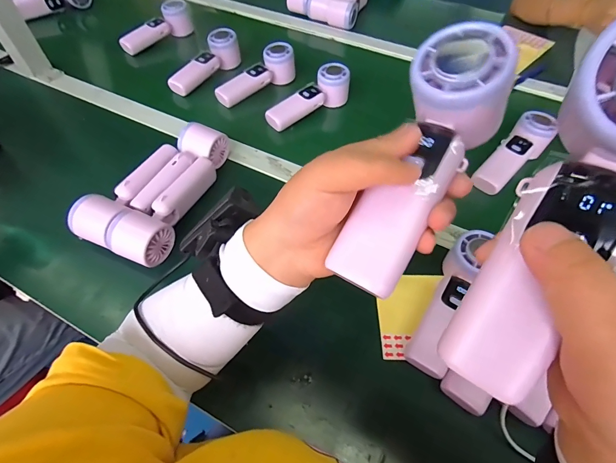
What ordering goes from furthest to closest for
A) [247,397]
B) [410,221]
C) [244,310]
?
[247,397] → [244,310] → [410,221]

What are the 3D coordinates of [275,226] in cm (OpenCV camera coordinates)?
(-2.0, -0.3, 20.6)

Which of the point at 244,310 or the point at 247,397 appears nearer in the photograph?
the point at 244,310

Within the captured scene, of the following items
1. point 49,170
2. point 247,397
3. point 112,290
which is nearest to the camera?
point 112,290

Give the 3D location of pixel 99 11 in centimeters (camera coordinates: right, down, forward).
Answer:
(-53.5, -56.3, 86.6)

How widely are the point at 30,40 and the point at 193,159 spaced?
46.0cm

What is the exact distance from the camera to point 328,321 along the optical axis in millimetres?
474

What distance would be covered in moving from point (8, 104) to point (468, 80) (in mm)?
787

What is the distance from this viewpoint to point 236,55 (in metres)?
0.677

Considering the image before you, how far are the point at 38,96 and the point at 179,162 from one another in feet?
1.338

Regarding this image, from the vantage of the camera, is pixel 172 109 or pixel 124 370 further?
pixel 172 109

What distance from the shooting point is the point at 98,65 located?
961 millimetres

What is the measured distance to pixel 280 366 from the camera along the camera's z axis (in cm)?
46.0

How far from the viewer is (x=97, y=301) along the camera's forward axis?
39.3cm

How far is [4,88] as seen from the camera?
2.075 ft

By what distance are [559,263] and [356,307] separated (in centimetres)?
36.4

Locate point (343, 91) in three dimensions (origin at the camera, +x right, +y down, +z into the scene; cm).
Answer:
(6.3, -24.9, 60.0)

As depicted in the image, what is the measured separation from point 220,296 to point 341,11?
775mm

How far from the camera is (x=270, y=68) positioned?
0.634 m

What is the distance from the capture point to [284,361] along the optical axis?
463 millimetres

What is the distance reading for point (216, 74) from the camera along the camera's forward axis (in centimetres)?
66.8

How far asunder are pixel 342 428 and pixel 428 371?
0.180 m

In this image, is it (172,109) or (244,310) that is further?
(172,109)
